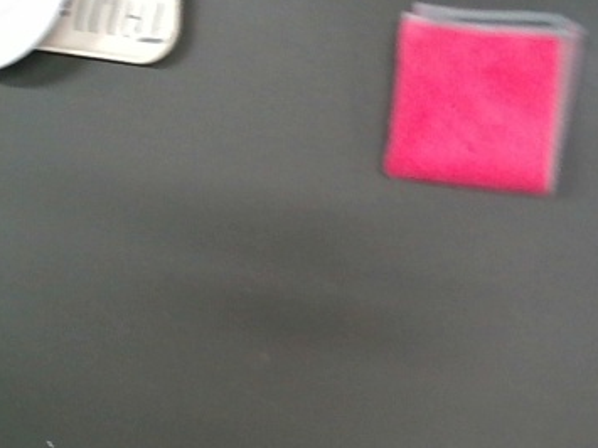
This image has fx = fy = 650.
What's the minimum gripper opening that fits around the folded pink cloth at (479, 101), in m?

0.127 meters

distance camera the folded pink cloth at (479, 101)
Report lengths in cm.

45.7 centimeters

